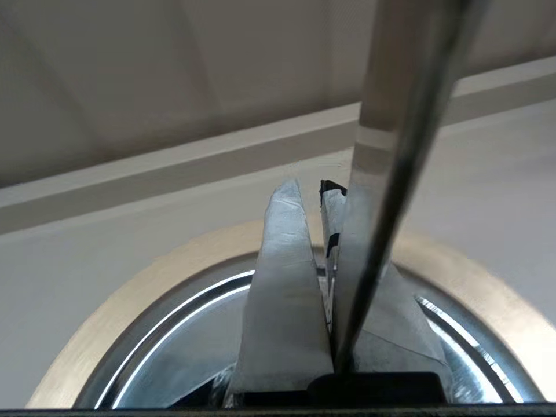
Between the point at [129, 171] and the point at [88, 394], the more distant from the lens is the point at [129, 171].
The depth of the point at [115, 185] is 24.2 cm.
From the lens, the point at [548, 355] is about 18.6 cm away.
Of the point at [85, 355] and the point at [168, 192], the camera is farther from the point at [168, 192].
In this image, the depth of the point at [256, 228] is roughly 23.2 cm.
The distance separating the point at [85, 355] and the point at [88, 394] is roughly 2.0 cm.
The distance from the point at [115, 185] to the point at [256, 228] is 9.6 cm.
